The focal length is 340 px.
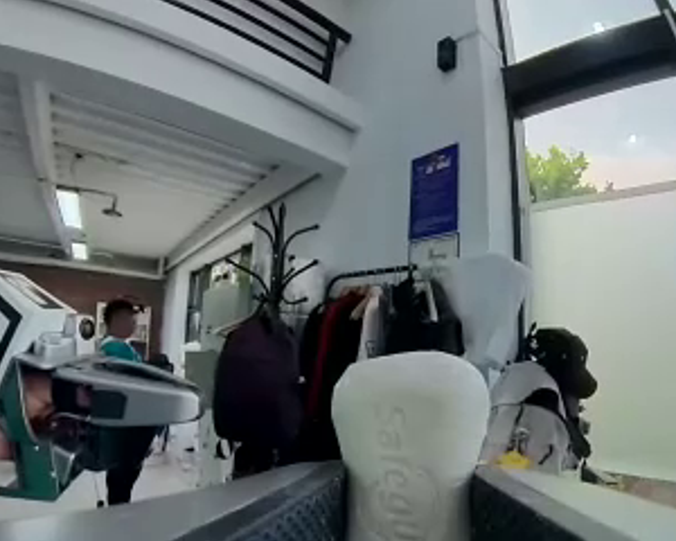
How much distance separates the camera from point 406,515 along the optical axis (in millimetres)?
78

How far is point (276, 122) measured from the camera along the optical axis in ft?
6.70

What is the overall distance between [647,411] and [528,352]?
25.64 inches

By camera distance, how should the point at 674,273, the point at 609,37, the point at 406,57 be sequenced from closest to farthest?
the point at 674,273
the point at 609,37
the point at 406,57

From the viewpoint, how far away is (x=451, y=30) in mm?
1776

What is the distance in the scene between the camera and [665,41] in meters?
0.98

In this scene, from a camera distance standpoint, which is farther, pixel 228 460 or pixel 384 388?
pixel 228 460

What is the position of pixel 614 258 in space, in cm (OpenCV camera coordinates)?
(120.0, -8.3, 118.5)

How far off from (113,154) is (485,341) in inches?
125.35

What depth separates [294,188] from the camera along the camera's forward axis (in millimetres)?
2922

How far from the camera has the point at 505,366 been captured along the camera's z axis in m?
1.01

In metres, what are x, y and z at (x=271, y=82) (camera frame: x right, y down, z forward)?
(-0.426, -1.119, 1.964)

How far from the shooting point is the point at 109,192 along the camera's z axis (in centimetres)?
311.3

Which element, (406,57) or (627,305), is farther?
(406,57)

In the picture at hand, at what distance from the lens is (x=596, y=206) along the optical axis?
1298 mm

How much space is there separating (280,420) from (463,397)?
1117mm

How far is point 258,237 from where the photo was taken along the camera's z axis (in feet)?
10.85

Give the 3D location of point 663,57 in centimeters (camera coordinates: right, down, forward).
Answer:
(144.7, -108.5, 101.7)

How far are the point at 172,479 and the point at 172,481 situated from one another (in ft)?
0.33

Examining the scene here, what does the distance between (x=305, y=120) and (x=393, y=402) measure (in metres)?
2.33

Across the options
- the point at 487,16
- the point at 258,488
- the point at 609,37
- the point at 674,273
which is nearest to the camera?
the point at 258,488

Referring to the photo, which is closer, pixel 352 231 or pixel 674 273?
pixel 674 273

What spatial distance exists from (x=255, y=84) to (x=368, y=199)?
3.177 ft
